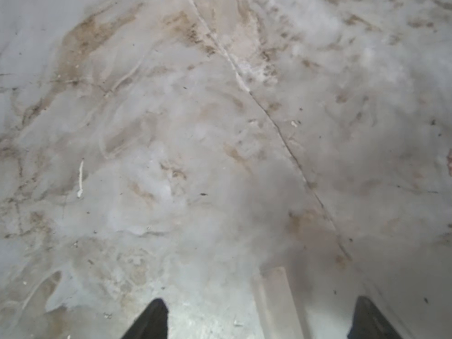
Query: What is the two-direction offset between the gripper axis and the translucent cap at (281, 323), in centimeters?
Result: 1.0 cm to the right and 3.6 cm down
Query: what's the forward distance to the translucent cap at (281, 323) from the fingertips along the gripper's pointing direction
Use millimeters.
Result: About 21 mm
